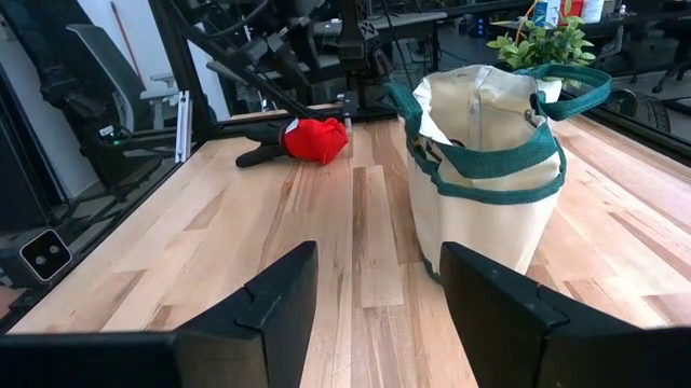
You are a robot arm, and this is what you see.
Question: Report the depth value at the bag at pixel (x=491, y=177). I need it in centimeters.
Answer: The bag at pixel (x=491, y=177) sits about 22.3cm away.

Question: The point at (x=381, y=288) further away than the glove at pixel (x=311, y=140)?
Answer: No.

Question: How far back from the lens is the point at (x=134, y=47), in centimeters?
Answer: About 284.4cm from the camera.

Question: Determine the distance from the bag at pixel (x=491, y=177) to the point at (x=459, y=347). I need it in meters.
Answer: It comes to 0.123m.

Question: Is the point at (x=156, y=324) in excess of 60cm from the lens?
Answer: No.

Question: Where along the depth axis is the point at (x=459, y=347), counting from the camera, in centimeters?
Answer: Estimated at 24.8cm.

